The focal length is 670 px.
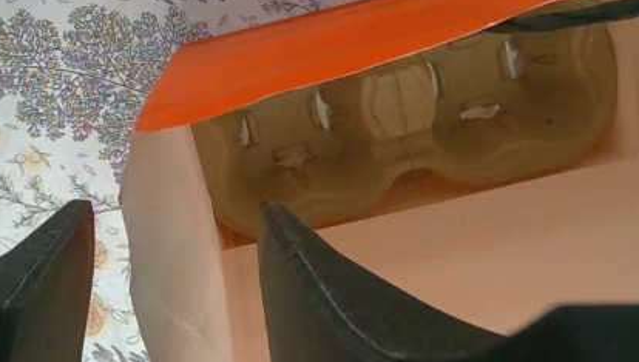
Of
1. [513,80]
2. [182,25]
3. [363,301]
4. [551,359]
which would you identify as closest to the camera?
[551,359]

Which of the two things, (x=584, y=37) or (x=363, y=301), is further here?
(x=584, y=37)

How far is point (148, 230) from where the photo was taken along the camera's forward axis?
0.477 feet

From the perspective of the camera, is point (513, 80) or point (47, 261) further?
point (513, 80)

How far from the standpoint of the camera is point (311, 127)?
1.257 feet

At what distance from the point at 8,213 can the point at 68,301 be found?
0.302 metres

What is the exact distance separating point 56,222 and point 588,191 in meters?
0.291

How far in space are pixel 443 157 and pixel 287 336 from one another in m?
0.271

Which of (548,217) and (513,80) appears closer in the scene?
(548,217)

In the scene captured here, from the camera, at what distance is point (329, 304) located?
89 mm

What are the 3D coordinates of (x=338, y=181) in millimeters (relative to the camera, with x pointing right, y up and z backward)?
(9, 0, -369)

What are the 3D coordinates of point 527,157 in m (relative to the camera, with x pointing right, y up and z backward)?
(0.106, 0.013, -0.374)

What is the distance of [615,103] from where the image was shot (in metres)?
0.370

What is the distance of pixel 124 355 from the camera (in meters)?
0.405

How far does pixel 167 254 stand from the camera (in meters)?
0.147

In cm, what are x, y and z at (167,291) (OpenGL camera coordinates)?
(-3.4, -2.5, -14.7)

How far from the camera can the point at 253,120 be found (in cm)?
37.8

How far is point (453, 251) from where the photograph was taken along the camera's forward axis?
1.064ft

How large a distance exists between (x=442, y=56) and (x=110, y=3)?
0.190 metres

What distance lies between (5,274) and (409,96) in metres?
0.281

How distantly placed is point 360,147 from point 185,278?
228 millimetres

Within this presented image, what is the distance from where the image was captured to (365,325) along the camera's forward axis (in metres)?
0.080

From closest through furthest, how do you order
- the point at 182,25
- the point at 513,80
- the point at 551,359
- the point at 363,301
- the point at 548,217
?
the point at 551,359 → the point at 363,301 → the point at 548,217 → the point at 182,25 → the point at 513,80
